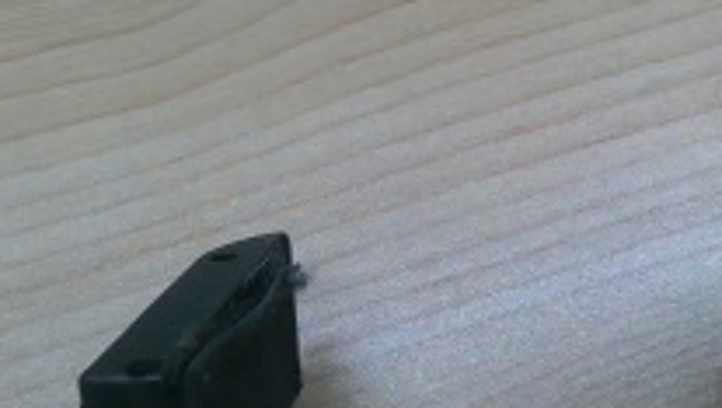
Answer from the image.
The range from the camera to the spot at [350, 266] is 12.0 cm.
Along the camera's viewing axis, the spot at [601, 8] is 14.5 cm out.
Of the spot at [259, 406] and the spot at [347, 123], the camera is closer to the spot at [259, 406].
